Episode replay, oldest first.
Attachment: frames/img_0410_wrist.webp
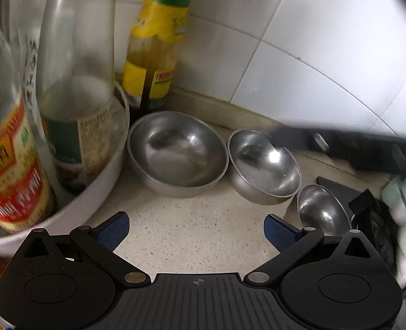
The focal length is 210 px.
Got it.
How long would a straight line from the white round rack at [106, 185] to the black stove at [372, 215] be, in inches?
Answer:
16.0 inches
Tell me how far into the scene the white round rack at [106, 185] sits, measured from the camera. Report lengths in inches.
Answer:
7.2 inches
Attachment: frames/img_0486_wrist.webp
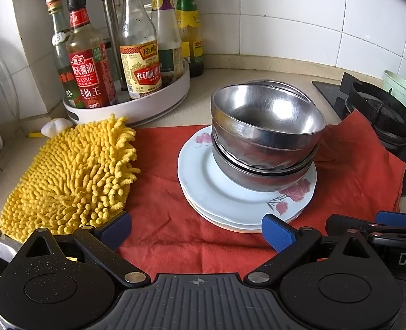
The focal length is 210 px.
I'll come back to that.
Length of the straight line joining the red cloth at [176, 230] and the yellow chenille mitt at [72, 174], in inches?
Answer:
6.5 inches
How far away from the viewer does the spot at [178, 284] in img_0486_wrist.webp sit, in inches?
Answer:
2.2 inches
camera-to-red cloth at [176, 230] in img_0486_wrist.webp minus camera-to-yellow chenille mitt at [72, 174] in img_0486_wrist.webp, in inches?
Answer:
-1.4 inches
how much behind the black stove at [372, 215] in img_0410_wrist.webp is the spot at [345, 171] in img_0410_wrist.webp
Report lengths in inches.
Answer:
6.9 inches
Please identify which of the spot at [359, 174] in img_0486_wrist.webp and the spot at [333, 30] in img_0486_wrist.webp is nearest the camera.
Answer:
The spot at [359, 174] in img_0486_wrist.webp
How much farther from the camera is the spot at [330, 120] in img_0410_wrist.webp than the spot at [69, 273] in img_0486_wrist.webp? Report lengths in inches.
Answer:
12.1 inches
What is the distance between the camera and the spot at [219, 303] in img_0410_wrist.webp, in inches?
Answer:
1.9 inches
